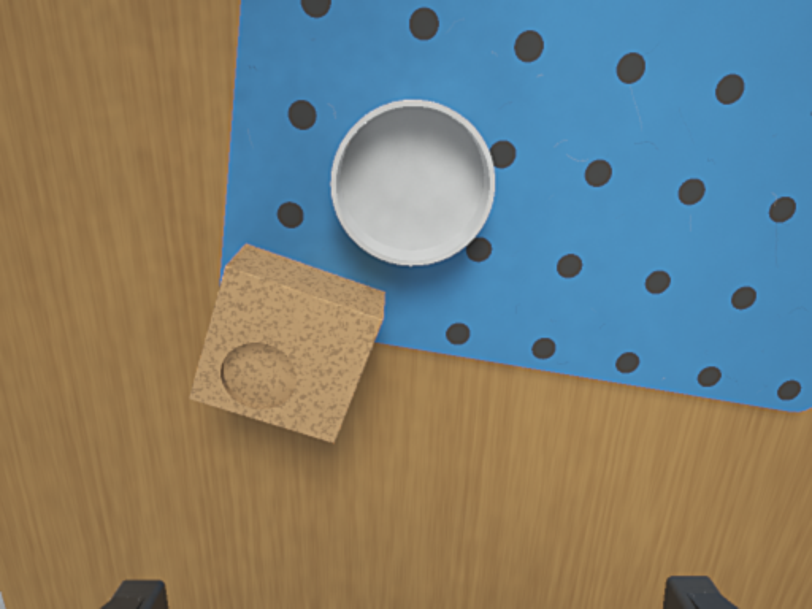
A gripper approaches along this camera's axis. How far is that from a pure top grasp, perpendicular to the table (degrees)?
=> 22
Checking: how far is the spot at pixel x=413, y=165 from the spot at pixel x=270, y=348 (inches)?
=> 4
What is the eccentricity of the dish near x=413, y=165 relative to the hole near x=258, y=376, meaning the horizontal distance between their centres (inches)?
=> 4
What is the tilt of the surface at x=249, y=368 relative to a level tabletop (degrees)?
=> 0
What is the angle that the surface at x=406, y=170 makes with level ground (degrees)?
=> 0
